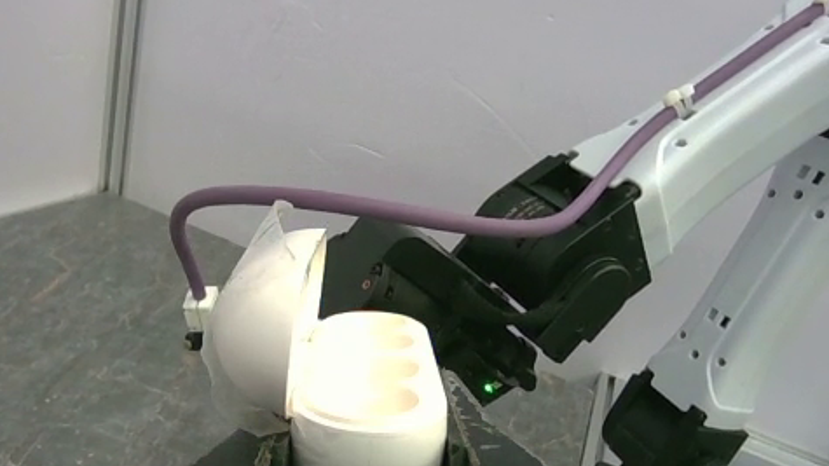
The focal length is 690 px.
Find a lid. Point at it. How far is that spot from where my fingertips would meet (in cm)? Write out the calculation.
Where the fingertips would meet: pixel (372, 389), depth: about 14.9 cm
Lid: pixel (267, 308), depth: about 12.0 cm
Ahead = object depth - fingertip depth = 12.0 - 14.9 = -2.9 cm
Right of the fingertips: about -1.8 cm
Down from the fingertips: about -1.8 cm
Total distance = sqrt(ahead^2 + right^2 + down^2) = sqrt((-2.9)^2 + (-1.8)^2 + (-1.8)^2) = 3.9 cm
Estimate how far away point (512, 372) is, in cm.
33.6
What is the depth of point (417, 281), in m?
0.297
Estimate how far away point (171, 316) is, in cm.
70.1
